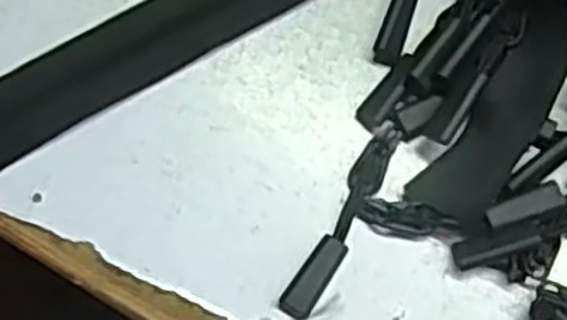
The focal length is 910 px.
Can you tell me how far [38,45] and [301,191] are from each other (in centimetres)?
9.4

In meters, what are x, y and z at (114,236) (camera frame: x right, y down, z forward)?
(-0.049, 0.022, 0.265)

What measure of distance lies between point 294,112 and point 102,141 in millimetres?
59

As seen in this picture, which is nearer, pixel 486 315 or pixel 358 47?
pixel 486 315

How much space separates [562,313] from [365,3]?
110 millimetres

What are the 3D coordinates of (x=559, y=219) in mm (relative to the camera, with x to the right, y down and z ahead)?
(77, 17, 254)

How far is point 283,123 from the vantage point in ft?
0.898

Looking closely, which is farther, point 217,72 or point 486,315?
point 217,72

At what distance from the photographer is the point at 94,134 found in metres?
0.275

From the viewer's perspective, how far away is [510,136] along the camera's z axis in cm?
25.4

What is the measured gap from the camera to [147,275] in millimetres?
261

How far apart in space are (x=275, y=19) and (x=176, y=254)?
3.12 inches

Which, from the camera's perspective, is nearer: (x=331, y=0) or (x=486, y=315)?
(x=486, y=315)

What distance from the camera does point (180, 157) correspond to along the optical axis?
273mm

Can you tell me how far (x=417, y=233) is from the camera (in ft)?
0.860

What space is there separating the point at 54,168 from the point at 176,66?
48 mm

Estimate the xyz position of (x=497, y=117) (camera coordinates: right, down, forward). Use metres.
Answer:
(0.062, -0.012, 0.264)

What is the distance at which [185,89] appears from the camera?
278 millimetres

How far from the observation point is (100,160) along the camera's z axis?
273 millimetres

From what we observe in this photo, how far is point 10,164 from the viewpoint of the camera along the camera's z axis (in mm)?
272

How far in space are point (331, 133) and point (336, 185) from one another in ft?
0.054
